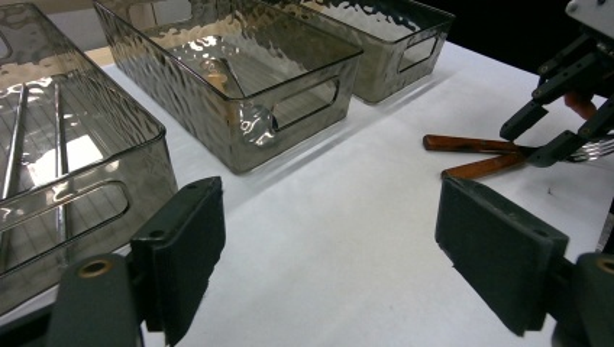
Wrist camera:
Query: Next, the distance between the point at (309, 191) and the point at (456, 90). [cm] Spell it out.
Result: twenty-eight centimetres
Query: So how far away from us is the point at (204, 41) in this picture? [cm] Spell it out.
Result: forty-five centimetres
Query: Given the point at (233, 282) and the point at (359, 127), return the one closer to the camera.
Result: the point at (233, 282)
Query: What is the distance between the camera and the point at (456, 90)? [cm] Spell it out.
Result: forty-two centimetres
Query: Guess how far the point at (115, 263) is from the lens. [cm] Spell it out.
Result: six centimetres
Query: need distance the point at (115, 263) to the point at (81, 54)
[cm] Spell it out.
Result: twenty-five centimetres
